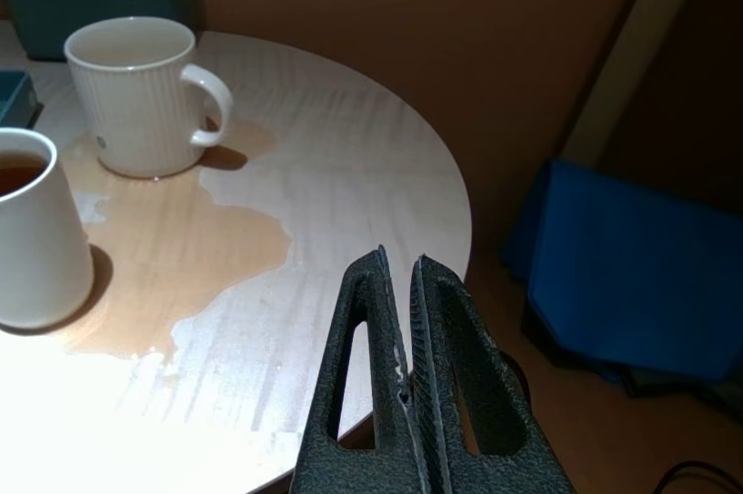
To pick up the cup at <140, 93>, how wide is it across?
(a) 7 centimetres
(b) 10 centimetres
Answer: b
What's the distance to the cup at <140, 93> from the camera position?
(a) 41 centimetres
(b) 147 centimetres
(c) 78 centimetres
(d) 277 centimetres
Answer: a
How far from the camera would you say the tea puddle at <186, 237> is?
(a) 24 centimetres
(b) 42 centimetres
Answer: b
